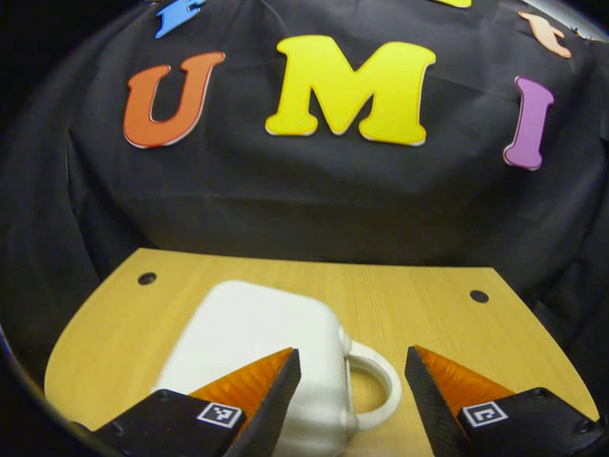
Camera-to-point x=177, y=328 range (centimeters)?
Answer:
39.5
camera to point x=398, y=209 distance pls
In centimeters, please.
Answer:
52.6
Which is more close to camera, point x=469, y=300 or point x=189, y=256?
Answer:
point x=469, y=300
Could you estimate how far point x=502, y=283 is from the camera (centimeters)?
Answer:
49.8
